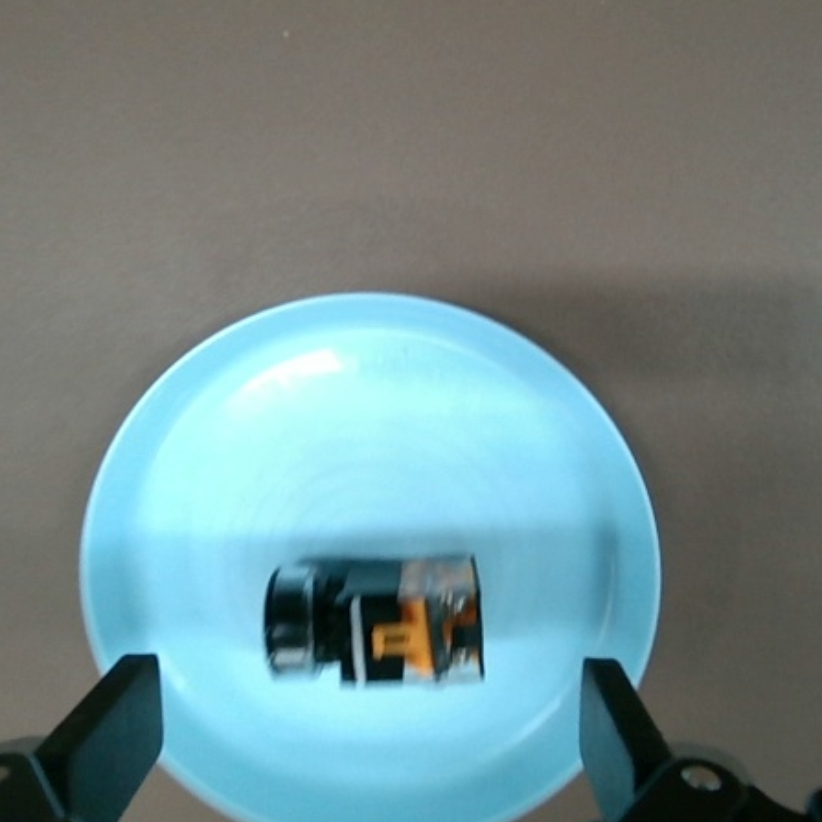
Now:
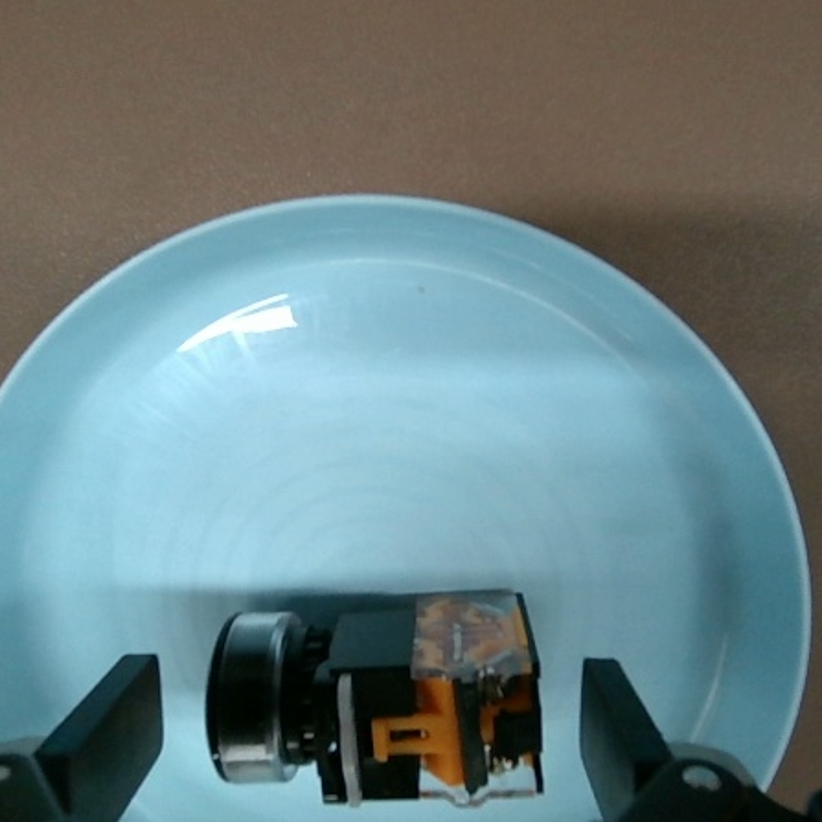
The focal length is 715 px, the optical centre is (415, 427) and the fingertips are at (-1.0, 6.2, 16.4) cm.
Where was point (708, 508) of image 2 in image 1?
[595, 495]
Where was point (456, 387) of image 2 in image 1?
[428, 414]
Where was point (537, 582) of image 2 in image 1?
[483, 543]
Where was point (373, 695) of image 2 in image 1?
[373, 614]
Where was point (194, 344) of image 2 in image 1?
[251, 386]
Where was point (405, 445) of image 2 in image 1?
[393, 452]
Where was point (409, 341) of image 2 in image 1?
[396, 384]
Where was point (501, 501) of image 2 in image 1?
[456, 488]
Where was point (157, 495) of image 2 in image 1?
[224, 487]
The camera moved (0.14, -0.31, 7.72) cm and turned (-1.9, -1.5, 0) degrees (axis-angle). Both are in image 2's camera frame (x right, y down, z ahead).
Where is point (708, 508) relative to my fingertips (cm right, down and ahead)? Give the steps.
Same point in image 1: (595, 495)
Lens distortion: small
With the camera's turn undone = (595, 495) rotated by (1.9, 1.5, 0) degrees = (615, 472)
Shift in x = 615 − 708 = -93 px
Pixels from centre = 615 − 415 = 200 px
Depth = (focal length × move right − pixels from centre × move ahead) ÷ shift = (715 × 0.14 − 200 × 7.72) ÷ (-93) = (100.1 − 1544) ÷ (-93) = -1443.9 ÷ (-93) = 15.5 cm
Right of the camera = (x − centre x) × depth ÷ focal length = (708 − 415) × 15.5 ÷ 715 = 6.4 cm
Down from the camera = (y − centre y) × depth ÷ focal length = (508 − 427) × 15.5 ÷ 715 = 1.8 cm
From the fingertips = (right, down, depth) − fingertips = (6.4, 1.8, 15.5) − (-1.0, 6.2, 16.4) = (7.4, -4.4, -0.9) cm
If I closed now, would that point be between the fingertips? no
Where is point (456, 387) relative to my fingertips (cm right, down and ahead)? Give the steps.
Same point in image 1: (428, 414)
Lens distortion: small
With the camera's turn undone = (428, 414) rotated by (1.9, 1.5, 0) degrees = (447, 390)
Shift in x = 447 − 456 = -9 px, too small to triangulate
Estimated depth ≈ 15.2 cm
Right of the camera = (x − centre x) × depth ÷ focal length = (456 − 415) × 15.2 ÷ 715 = 0.9 cm
Down from the camera = (y − centre y) × depth ÷ focal length = (387 − 427) × 15.2 ÷ 715 = -0.9 cm
From the fingertips = (right, down, depth) − fingertips = (0.9, -0.9, 15.2) − (-1.0, 6.2, 16.4) = (1.9, -7.1, -1.2) cm
If I closed now, would that point be between the fingertips? no
